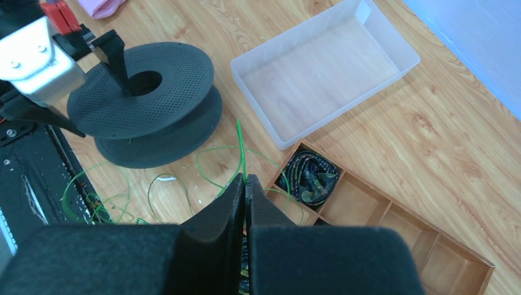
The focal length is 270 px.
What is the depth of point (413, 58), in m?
0.464
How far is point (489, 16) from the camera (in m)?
0.444
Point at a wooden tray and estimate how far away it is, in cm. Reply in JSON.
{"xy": [454, 270], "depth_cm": 42.6}
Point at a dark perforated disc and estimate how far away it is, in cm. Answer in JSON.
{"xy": [111, 115], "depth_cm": 32.8}
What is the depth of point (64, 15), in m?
0.186
